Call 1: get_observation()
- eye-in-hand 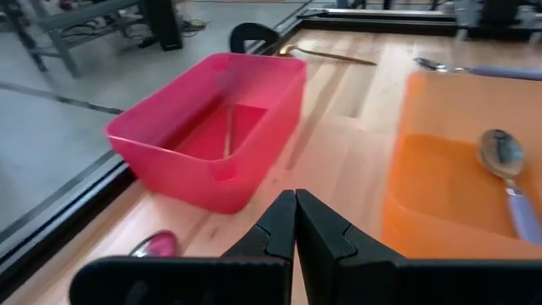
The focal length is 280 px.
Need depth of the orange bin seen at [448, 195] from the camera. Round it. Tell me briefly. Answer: Estimated at 23 cm.
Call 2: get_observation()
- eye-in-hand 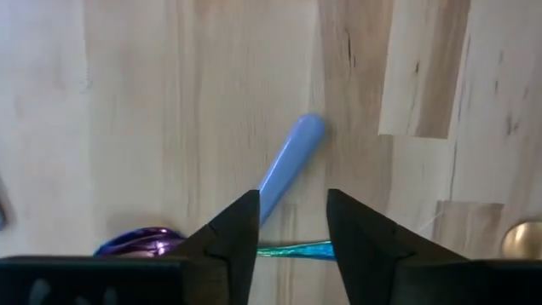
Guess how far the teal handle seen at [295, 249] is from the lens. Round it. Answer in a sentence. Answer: It's roughly 18 cm from the lens.
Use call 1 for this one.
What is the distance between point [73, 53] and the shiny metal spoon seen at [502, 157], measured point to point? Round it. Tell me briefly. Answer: Looks like 426 cm.
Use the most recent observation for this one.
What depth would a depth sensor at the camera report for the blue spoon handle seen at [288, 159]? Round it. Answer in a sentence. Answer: The camera is 17 cm from the blue spoon handle seen at [288, 159].
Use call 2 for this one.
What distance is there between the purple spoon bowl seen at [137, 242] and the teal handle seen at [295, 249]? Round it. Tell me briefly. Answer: Close to 10 cm.
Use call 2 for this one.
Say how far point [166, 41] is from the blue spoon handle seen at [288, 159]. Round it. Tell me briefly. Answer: Just about 10 cm.
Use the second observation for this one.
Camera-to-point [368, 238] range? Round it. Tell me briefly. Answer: 7 cm, roughly.
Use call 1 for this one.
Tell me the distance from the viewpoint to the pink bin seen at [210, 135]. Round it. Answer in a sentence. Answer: The depth is 32 cm.
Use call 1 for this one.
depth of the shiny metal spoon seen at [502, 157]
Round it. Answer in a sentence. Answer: It's roughly 24 cm from the lens.
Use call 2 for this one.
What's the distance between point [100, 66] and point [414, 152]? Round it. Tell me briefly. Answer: Around 20 cm.
